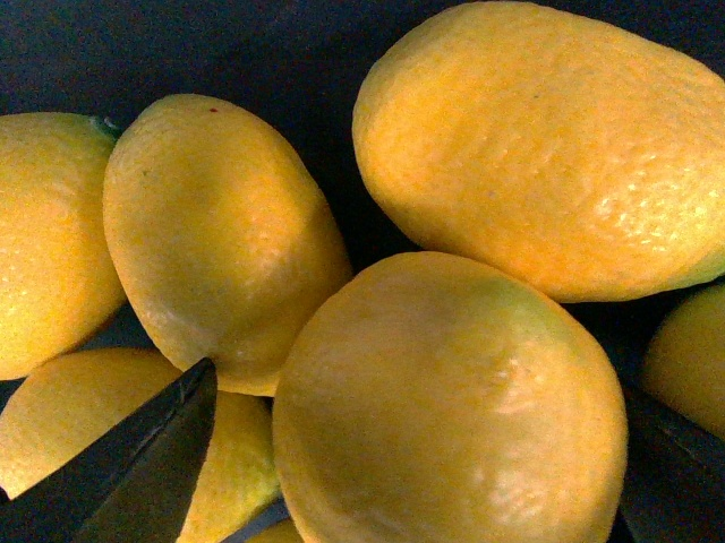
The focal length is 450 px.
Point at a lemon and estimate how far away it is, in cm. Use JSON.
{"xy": [453, 408], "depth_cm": 6.1}
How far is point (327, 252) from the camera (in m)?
0.104
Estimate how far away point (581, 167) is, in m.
0.070
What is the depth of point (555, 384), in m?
0.063
